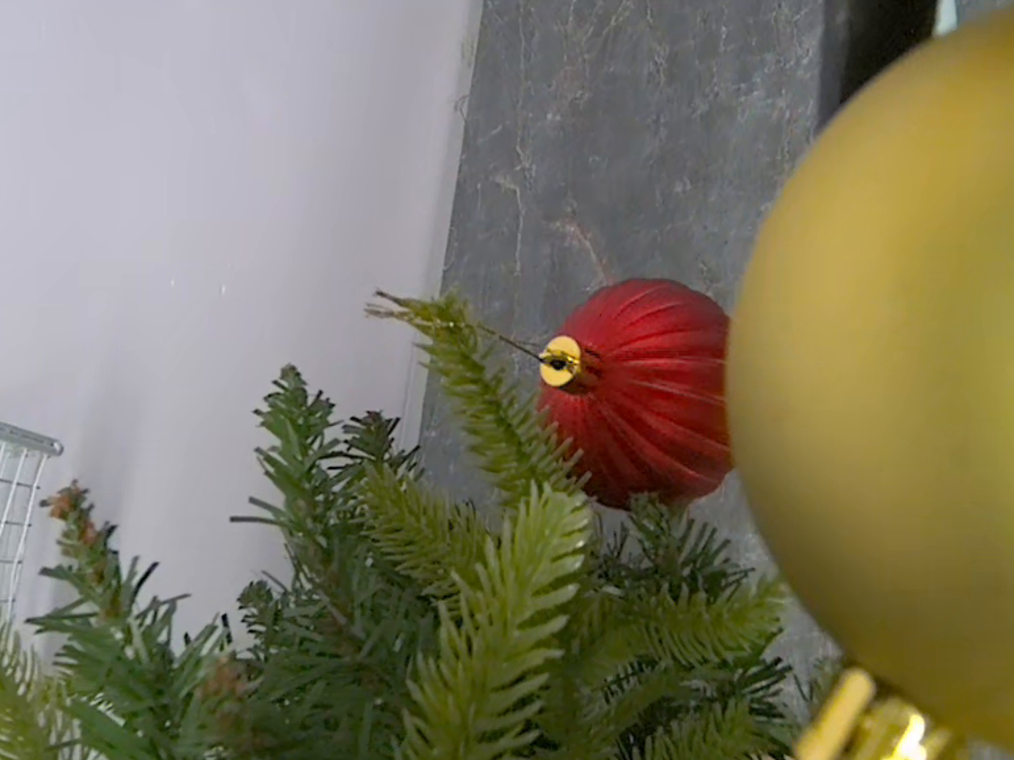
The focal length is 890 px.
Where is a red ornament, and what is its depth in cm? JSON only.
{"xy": [634, 362], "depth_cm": 21.0}
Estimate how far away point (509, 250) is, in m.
0.579
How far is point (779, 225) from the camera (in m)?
0.067
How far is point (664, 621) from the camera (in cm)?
20.0
